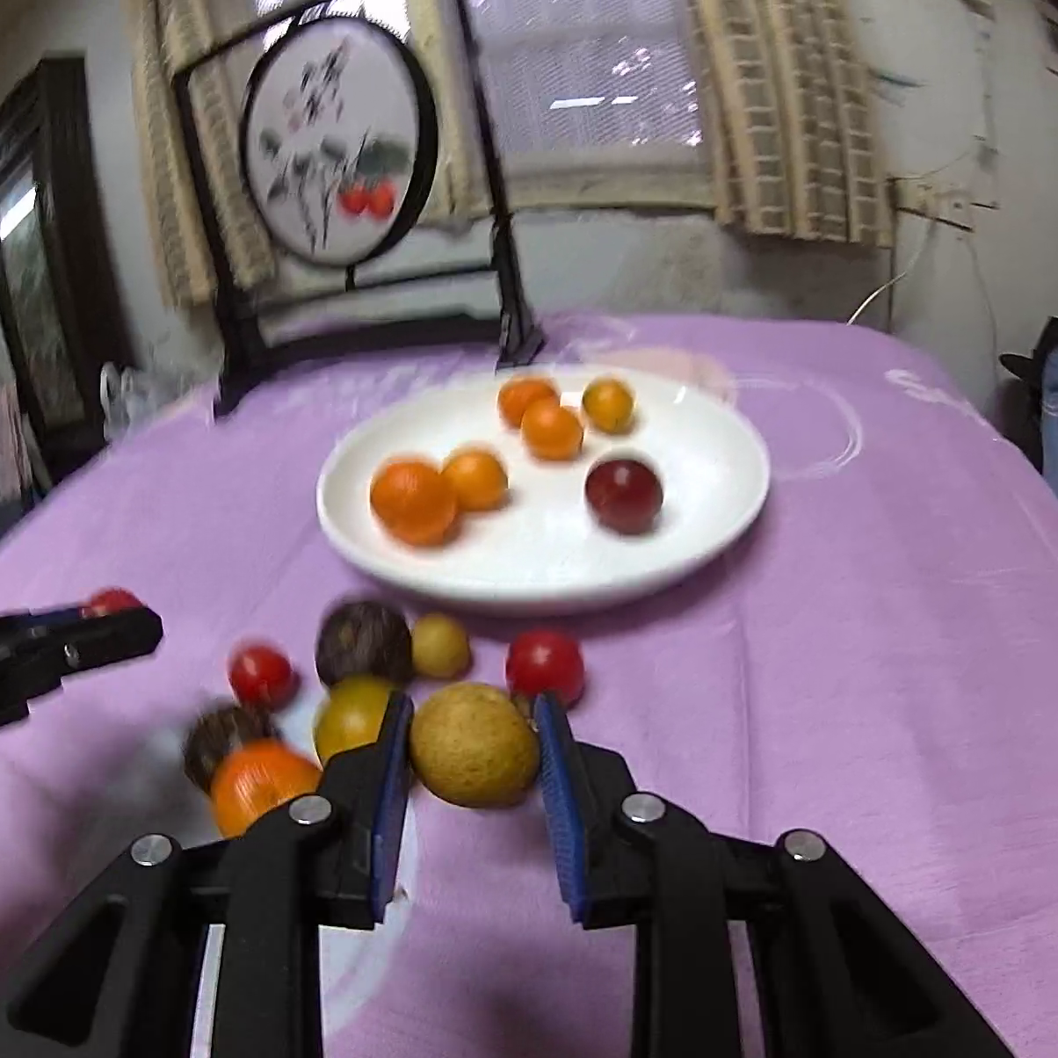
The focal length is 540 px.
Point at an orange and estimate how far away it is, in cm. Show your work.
Pixel: (414, 502)
Endpoints: (381, 468), (448, 535)
Apparent size = √((448 − 381)² + (535 − 468)²) = 95 px
Physical size ≈ 4.8 cm
Depth = focal length × physical size / apparent size = 540 × 4.8 / 95 = 27.3 cm
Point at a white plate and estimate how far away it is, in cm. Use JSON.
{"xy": [540, 554], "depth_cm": 26.6}
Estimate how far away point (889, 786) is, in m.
0.14
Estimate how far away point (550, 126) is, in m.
0.82
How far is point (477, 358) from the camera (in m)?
0.52
